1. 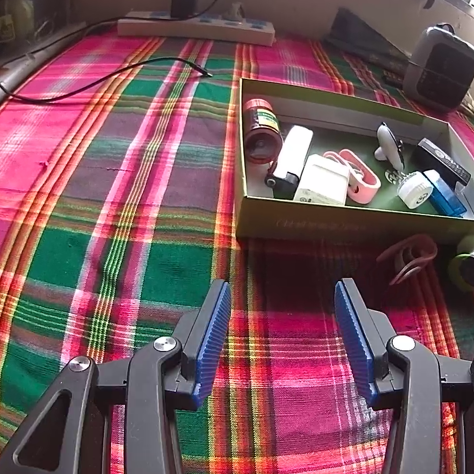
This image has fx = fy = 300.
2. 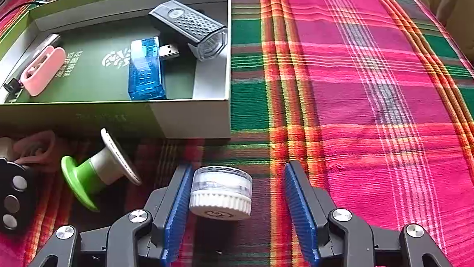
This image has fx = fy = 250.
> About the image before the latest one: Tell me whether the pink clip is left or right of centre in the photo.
right
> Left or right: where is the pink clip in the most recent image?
left
